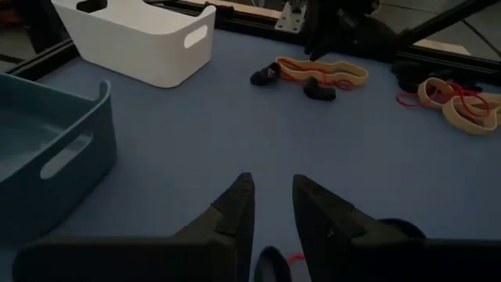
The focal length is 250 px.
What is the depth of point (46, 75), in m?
0.35
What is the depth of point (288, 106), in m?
0.36
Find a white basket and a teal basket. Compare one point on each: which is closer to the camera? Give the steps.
White basket: pixel (146, 41), depth ≈ 30.5 cm
Teal basket: pixel (58, 144), depth ≈ 17.1 cm
Compare the depths: 17.1 < 30.5
Closer to the camera: teal basket
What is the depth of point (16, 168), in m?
0.15
